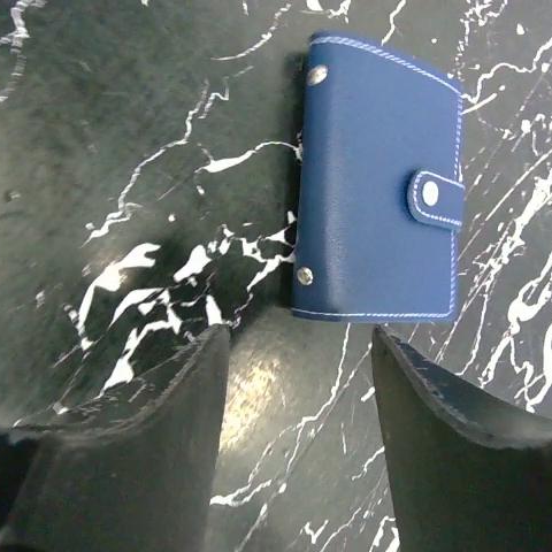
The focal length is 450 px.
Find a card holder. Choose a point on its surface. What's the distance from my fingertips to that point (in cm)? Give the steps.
Where the fingertips would meet: at (301, 339), depth ≈ 14.9 cm
Card holder: at (380, 215), depth ≈ 17.5 cm
Ahead = object depth - fingertip depth = 17.5 - 14.9 = 2.6 cm
Right of the fingertips ≈ 3.0 cm
Down from the fingertips ≈ -4.5 cm
Distance = √(ahead² + right² + down²) = √(2.6² + 3.0² + (-4.5)²) = 6.0 cm
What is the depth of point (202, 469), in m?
0.115
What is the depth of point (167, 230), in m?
0.154
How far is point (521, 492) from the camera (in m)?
0.055
